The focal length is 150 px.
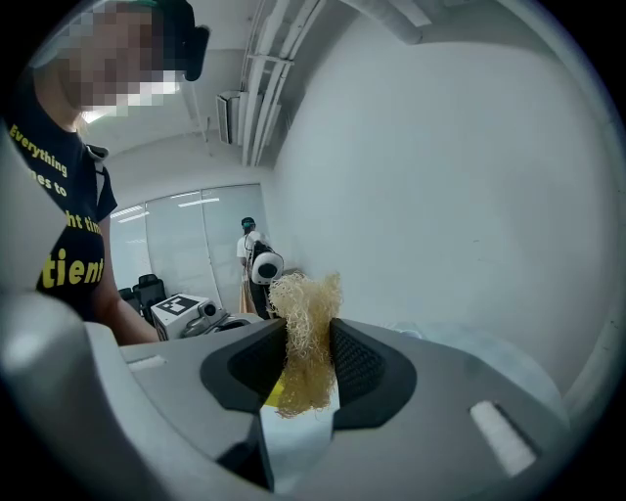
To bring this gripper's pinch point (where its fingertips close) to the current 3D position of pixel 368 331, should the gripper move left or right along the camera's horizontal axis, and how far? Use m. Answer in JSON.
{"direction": "right", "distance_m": 0.039}

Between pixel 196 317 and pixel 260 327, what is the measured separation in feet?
0.556

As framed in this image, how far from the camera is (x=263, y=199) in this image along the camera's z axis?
272.7 centimetres

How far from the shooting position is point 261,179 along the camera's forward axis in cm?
270.2

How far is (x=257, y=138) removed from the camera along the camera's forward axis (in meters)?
1.872

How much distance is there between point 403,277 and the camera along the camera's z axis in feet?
2.424

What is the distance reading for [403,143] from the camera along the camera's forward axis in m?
0.565

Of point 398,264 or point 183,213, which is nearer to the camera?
point 398,264

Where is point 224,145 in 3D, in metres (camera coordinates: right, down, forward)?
(-1.712, -1.980, 2.301)

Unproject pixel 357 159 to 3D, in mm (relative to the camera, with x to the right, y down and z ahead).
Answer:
(297, -571, 858)

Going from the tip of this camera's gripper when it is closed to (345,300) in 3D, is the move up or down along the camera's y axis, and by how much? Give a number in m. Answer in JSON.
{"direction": "down", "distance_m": 0.456}

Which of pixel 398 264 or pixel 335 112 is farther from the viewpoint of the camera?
pixel 335 112

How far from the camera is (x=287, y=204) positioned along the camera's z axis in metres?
2.268

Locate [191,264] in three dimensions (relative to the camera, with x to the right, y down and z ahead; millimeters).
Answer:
(-2132, 324, 2169)

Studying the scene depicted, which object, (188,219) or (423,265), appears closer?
(423,265)

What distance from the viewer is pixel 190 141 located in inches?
78.07

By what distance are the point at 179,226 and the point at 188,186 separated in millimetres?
742

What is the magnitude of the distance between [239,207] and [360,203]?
236.2 cm

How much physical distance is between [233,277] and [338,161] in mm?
2517

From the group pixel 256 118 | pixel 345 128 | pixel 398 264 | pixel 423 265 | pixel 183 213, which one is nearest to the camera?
pixel 423 265

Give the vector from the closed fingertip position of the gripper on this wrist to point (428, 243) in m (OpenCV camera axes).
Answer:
(0.552, -0.068, 0.476)

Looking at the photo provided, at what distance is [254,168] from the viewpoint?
2626 millimetres

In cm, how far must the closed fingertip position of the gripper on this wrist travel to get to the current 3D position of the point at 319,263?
156.4

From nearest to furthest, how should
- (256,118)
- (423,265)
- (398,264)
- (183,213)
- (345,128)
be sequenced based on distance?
(423,265), (398,264), (345,128), (256,118), (183,213)

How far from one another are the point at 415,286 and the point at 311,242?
4.002ft

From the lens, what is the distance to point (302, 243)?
6.493 ft

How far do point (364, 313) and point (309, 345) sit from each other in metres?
1.189
